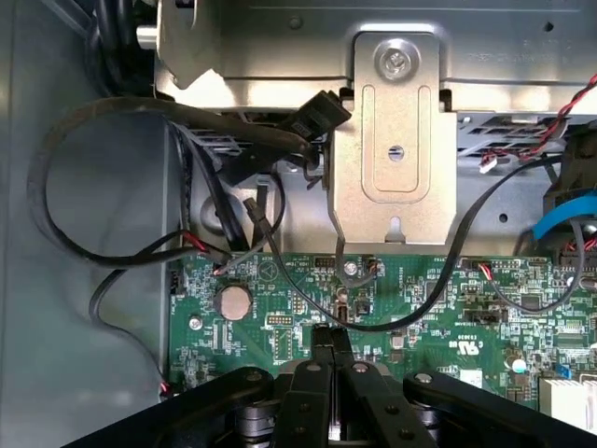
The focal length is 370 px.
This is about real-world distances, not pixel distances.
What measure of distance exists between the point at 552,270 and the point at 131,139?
25.1cm

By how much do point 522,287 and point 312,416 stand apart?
19.6cm

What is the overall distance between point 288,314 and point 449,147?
133mm

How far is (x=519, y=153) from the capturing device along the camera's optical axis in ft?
0.70

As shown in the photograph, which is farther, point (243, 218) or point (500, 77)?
point (243, 218)

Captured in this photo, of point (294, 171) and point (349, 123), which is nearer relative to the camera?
point (349, 123)

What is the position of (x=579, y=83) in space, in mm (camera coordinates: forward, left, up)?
(147, -114, 59)

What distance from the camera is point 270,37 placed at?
0.15m

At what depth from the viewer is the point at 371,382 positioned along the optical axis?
0.10m

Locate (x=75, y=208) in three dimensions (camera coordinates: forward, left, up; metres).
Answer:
(0.135, 0.083, 0.007)

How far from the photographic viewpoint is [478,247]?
0.24m

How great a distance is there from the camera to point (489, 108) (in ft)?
0.48

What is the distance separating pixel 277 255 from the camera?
0.19 m

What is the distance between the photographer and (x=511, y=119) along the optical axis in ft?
0.50

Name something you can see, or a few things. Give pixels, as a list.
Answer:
- black cable (391, 326)

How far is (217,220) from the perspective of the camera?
24.2 centimetres

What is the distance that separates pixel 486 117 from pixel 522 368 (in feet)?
0.49

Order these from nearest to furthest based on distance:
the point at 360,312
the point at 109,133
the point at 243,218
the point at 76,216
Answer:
the point at 76,216 < the point at 109,133 < the point at 360,312 < the point at 243,218
